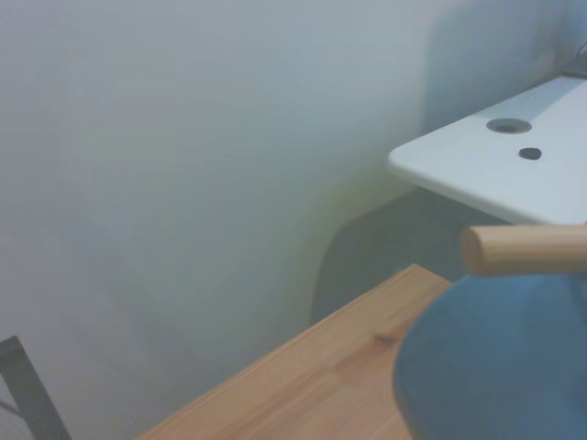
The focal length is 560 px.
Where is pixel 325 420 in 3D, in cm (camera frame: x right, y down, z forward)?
(2.7, 16.1, 46.1)

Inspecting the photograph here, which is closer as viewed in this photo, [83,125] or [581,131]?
[83,125]

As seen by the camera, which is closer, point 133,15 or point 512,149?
point 133,15

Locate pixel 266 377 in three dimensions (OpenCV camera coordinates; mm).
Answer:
(-23, 139, 508)

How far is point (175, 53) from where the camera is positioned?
2.233 feet

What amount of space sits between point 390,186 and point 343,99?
24.1 centimetres

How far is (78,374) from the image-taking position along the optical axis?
2.524ft

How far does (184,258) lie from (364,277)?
44.5 cm

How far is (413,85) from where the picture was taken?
1006 millimetres

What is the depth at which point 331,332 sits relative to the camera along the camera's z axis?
21.81 inches

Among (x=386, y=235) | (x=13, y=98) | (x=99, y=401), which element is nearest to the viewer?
(x=13, y=98)

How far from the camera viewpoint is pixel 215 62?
722mm

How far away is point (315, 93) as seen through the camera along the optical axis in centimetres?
85.5

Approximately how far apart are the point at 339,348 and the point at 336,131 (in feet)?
1.547

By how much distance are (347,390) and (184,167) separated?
15.48 inches

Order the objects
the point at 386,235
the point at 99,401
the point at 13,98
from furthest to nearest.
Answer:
the point at 386,235 → the point at 99,401 → the point at 13,98

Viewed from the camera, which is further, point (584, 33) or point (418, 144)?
point (584, 33)

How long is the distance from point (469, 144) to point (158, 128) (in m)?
0.492

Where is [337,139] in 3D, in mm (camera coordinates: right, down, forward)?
(76, -138, 930)

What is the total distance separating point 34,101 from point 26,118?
2.0 centimetres

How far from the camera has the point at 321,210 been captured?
970 mm

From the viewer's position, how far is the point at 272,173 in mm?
861

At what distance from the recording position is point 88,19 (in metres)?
0.601
